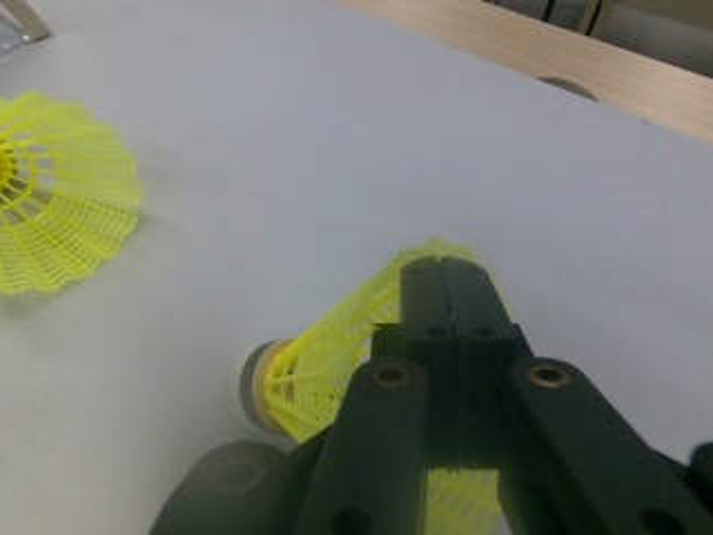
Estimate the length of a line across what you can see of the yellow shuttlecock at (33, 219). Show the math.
True size ≈ 6.4 cm
Opposite edges: (33, 94), (33, 288)
Size in the image = 288 − 94 = 194 px
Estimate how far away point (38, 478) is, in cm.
13.8
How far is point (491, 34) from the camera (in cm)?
33.2
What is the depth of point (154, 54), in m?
0.26
